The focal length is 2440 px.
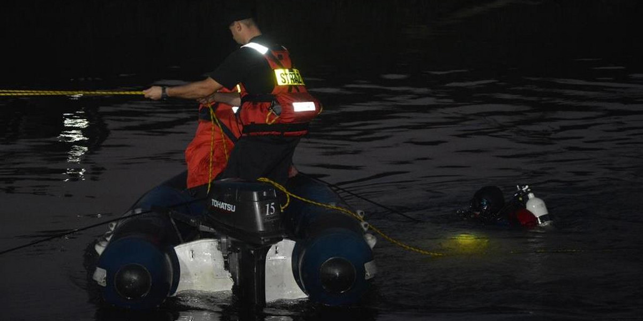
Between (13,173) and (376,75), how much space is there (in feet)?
76.5

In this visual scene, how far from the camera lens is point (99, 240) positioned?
18.8 meters

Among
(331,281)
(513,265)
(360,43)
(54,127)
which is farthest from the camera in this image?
(360,43)

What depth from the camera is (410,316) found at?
16984 millimetres

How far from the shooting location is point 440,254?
67.7 feet

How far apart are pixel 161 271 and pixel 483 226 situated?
21.6ft

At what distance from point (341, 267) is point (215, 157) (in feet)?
11.2

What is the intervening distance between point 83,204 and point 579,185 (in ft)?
17.5

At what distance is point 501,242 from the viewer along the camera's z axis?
21.5m

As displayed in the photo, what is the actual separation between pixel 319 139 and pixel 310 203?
15.0 metres

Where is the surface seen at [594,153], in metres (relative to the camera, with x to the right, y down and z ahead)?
(3.41, -0.08, 30.44)

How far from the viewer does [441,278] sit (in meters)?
19.0

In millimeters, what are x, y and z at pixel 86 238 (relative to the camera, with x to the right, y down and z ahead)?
(-2137, 709, 22187)

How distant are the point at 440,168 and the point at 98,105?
604 inches

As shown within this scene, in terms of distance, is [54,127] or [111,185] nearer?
[111,185]

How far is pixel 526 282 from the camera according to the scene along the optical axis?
1861 cm

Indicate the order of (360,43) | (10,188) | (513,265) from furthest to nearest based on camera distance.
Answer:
(360,43) → (10,188) → (513,265)

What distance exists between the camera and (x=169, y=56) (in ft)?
198

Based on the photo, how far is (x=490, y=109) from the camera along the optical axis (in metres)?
40.0

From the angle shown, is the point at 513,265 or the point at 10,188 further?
the point at 10,188

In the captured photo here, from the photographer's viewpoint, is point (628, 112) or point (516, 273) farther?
point (628, 112)

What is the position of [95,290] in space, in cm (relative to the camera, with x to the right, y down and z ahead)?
(-173, 100, 1870)

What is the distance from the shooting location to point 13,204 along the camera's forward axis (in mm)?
25500
